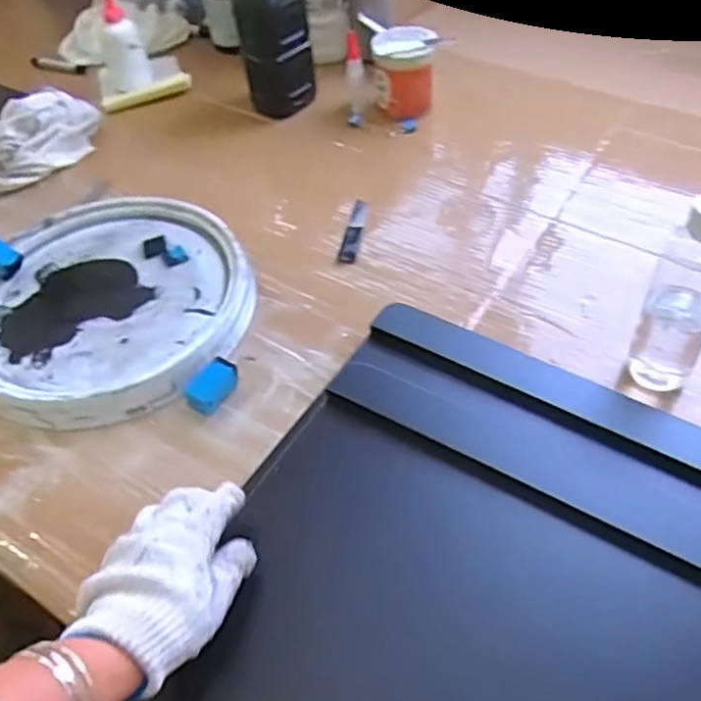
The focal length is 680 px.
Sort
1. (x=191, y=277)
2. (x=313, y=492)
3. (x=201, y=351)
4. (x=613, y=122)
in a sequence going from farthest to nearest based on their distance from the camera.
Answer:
(x=613, y=122), (x=191, y=277), (x=201, y=351), (x=313, y=492)

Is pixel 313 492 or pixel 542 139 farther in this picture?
pixel 542 139

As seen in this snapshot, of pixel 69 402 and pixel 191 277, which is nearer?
pixel 69 402

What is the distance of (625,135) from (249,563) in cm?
73.3

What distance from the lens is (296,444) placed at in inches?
22.49

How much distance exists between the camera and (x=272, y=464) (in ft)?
1.847

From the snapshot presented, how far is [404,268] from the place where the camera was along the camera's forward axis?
74.7 centimetres

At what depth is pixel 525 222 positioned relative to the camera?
31.59 inches

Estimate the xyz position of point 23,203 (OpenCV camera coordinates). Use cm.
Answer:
(-42.4, -19.0, 88.1)

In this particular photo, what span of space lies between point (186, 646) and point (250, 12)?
773 millimetres

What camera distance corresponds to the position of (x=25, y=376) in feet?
2.108

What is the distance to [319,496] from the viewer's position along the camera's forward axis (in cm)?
56.8

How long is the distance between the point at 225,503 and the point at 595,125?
71.6cm

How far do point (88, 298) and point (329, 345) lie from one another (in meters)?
0.263

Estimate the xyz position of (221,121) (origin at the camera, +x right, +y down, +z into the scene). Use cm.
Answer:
(-19.2, -34.0, 101.0)

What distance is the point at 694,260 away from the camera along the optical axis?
1.704 ft

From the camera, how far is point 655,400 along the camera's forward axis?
62.5 cm

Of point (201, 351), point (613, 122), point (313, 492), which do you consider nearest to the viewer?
point (313, 492)

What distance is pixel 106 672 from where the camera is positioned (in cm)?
36.2

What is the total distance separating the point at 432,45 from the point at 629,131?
0.281m

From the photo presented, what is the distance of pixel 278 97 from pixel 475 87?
27.2cm

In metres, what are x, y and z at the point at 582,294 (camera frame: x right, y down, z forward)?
(0.241, -0.058, 0.705)
